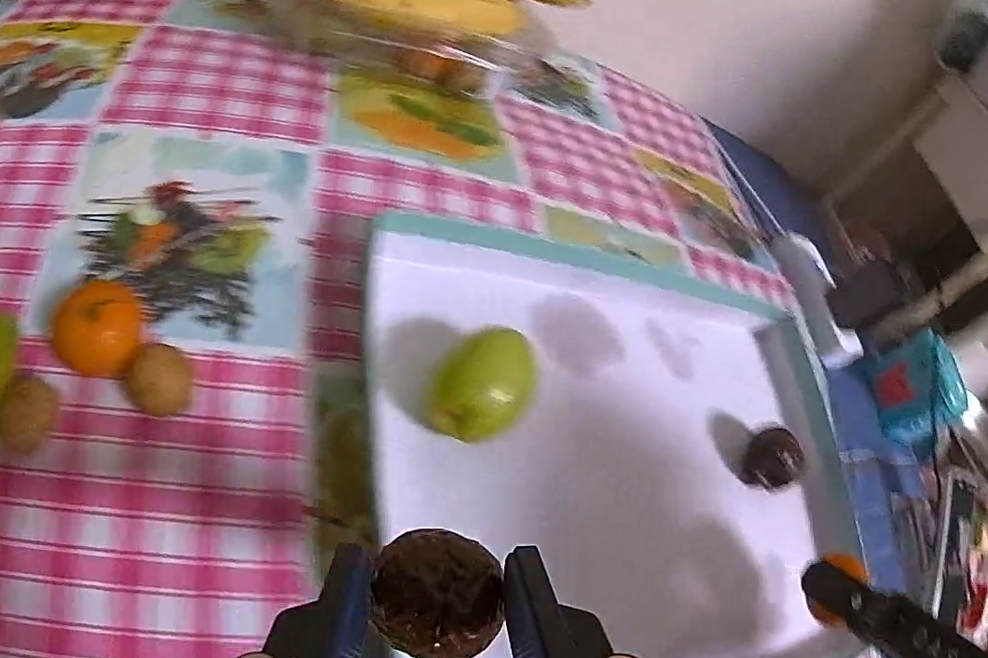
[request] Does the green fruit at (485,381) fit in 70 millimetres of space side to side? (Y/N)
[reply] Y
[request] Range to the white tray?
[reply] Approx. 299 millimetres
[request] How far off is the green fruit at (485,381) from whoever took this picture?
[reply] Approx. 206 millimetres
